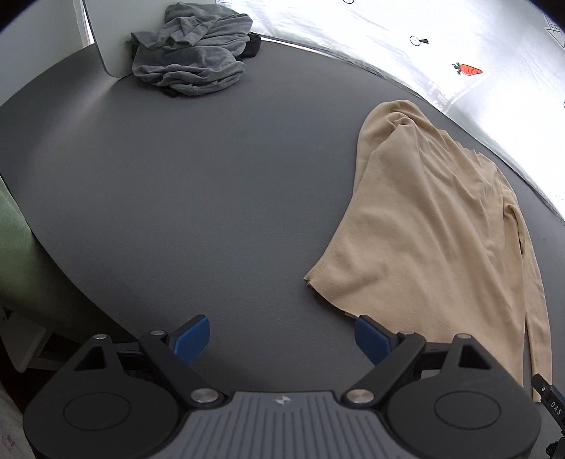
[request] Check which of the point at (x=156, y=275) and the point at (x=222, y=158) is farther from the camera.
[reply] the point at (x=222, y=158)
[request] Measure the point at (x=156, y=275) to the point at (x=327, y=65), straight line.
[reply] Best guess: 608 mm.
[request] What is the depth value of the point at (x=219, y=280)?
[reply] Close to 269 mm.
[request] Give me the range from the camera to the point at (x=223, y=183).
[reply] Depth: 320 mm.
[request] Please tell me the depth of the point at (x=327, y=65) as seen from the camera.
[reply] The camera is 518 mm from the point at (x=327, y=65).
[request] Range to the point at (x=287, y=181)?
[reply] It's roughly 334 mm from the lens.
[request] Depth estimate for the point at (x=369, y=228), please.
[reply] The point at (x=369, y=228) sits about 315 mm away.
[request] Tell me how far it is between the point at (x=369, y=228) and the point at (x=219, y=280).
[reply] The distance is about 190 mm.
